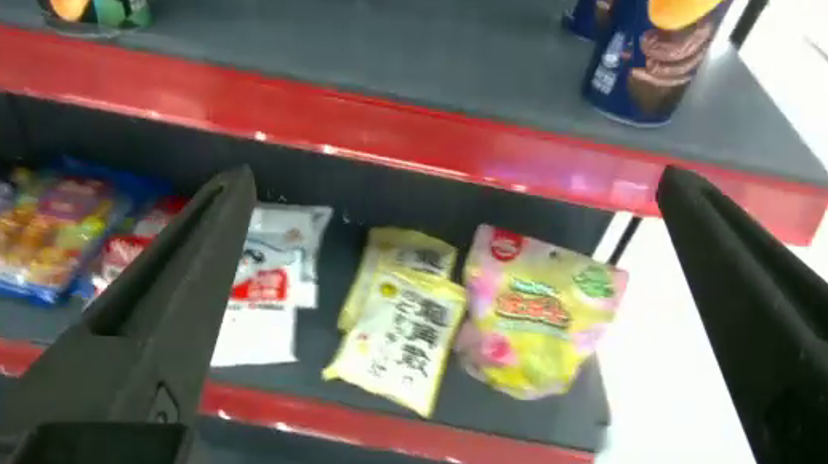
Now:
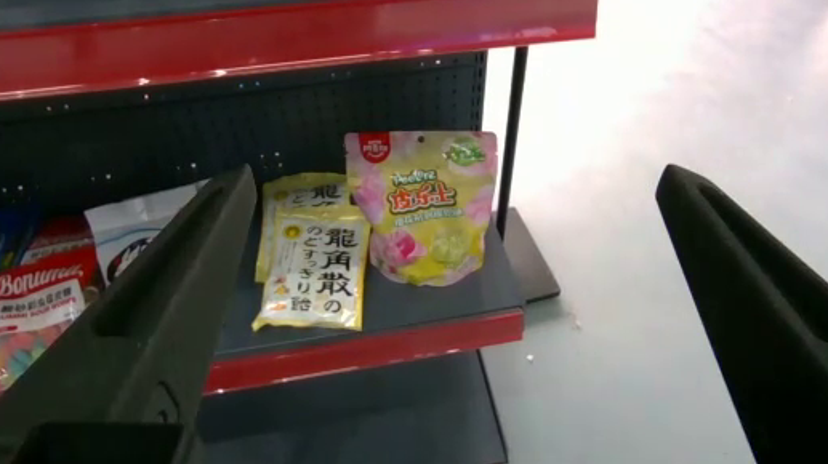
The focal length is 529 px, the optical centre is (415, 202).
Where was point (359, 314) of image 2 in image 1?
[431, 400]
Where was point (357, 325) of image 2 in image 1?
[426, 411]
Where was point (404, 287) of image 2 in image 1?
[481, 386]
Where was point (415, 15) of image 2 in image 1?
[631, 172]
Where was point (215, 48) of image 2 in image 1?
[428, 146]
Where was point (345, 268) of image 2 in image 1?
[428, 345]
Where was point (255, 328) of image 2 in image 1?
[325, 377]
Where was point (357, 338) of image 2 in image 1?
[422, 424]
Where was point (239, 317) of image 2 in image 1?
[312, 359]
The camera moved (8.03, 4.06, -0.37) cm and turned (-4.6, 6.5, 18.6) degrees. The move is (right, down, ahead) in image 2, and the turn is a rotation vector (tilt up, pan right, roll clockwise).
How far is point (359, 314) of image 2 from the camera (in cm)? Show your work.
In image 1: (431, 400)
Lens distortion: small
With the camera's turn undone = (431, 400) rotated by (4.6, -6.5, -18.6) degrees = (426, 348)
Parallax in x = 426 - 359 = 67 px
Pixels from centre = 426 - 415 = 11 px
Depth = (focal length * move right - pixels from centre * move ahead) / parallax = (529 * 8.03 - 11 * (-0.37)) / 67 = (4247.87 - (-4.07)) / 67 = 4251.94 / 67 = 63.5 cm
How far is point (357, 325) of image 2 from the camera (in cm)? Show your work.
In image 1: (426, 411)
Lens distortion: small
With the camera's turn undone = (426, 411) rotated by (4.6, -6.5, -18.6) degrees = (425, 359)
Parallax in x = 425 - 357 = 68 px
Pixels from centre = 425 - 415 = 10 px
Depth = (focal length * move right - pixels from centre * move ahead) / parallax = (529 * 8.03 - 10 * (-0.37)) / 68 = (4247.87 - (-3.7)) / 68 = 4251.57 / 68 = 62.5 cm
